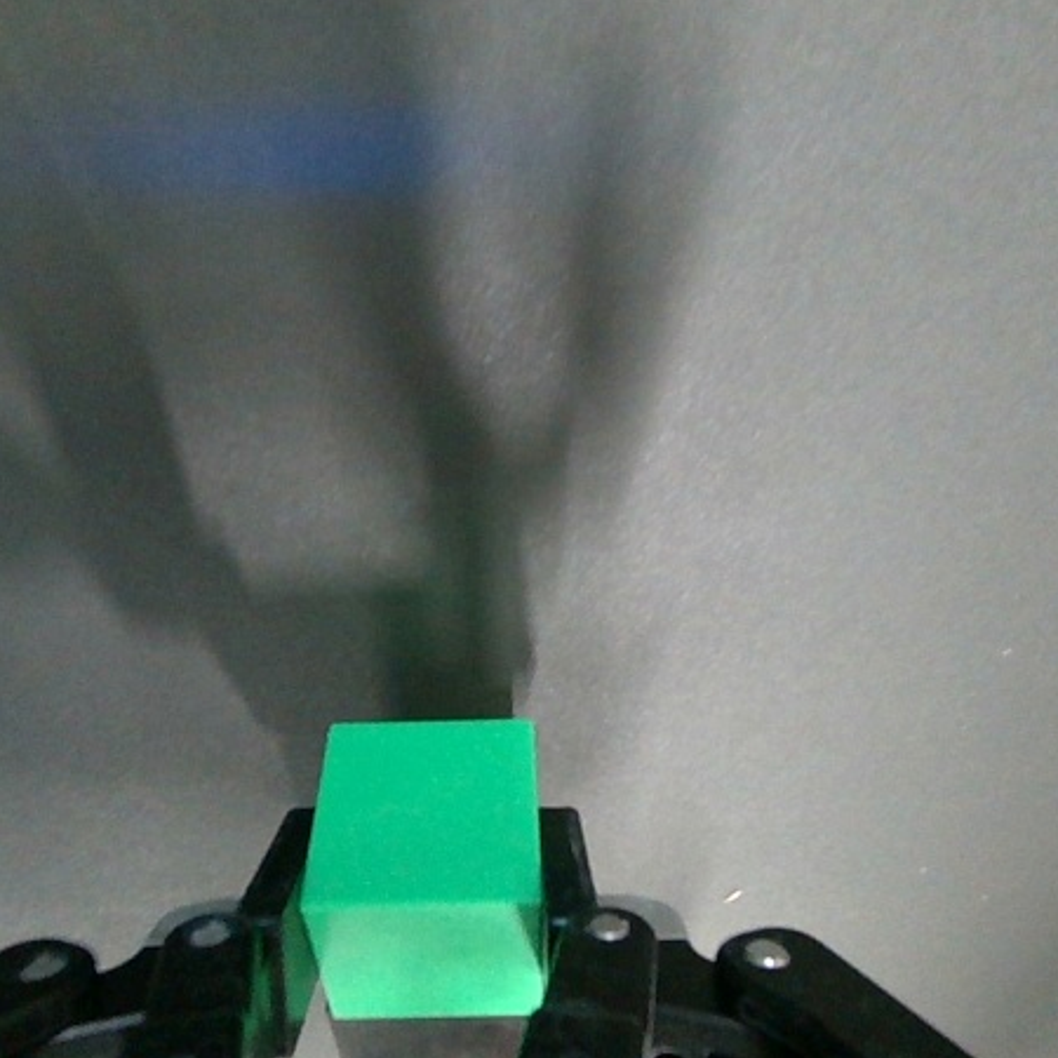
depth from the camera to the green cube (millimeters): 129
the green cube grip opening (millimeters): 33
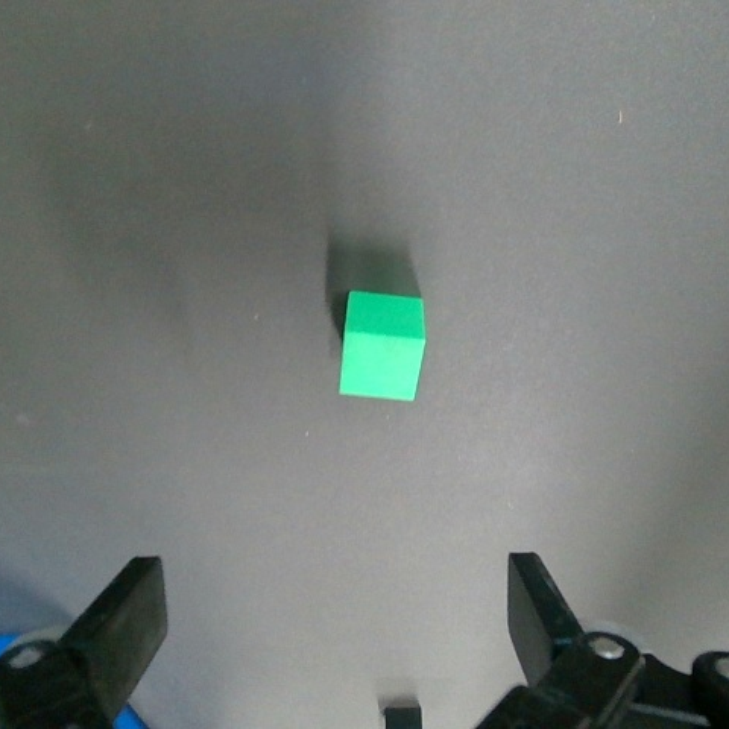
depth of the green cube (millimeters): 257
